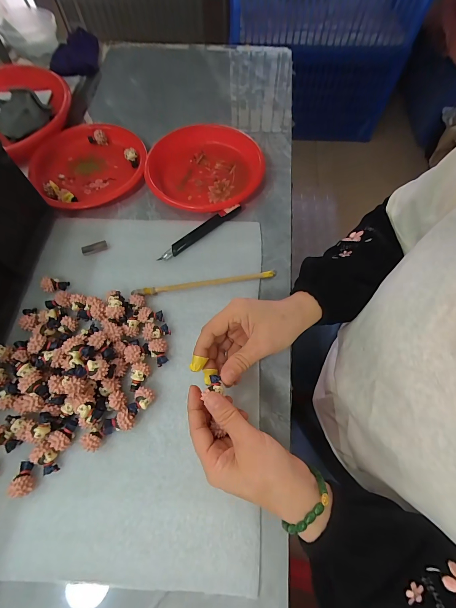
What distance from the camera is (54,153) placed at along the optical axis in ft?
1.537

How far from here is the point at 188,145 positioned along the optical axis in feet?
1.548

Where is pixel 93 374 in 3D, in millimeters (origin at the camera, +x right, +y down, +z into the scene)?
(-132, 70, 280)

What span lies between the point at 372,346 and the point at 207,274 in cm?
20.8

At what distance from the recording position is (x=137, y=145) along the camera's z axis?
47.7cm

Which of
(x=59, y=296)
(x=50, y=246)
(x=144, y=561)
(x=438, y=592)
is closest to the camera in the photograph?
(x=438, y=592)

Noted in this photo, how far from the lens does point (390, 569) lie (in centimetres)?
19.4

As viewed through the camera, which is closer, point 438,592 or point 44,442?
point 438,592

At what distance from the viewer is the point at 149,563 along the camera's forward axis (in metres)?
0.252

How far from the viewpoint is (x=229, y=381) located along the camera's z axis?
267 mm

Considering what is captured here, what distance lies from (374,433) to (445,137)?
5.823 feet

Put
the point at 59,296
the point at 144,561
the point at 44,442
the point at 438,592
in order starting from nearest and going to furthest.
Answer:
the point at 438,592 < the point at 144,561 < the point at 44,442 < the point at 59,296

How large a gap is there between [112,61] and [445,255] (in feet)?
2.546

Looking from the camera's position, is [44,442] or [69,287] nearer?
[44,442]

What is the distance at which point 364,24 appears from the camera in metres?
1.271

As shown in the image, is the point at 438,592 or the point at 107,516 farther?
the point at 107,516

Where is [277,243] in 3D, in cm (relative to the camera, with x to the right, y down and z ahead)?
(7.0, -8.5, 39.9)

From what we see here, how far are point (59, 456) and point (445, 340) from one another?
1.192 ft

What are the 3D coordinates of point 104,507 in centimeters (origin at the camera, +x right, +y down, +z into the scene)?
(-11.7, 19.3, 26.9)

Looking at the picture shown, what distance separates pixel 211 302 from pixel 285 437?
17.4cm

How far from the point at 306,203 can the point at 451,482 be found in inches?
39.06

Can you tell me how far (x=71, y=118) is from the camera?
1.923 ft

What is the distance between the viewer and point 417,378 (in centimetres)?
22.2
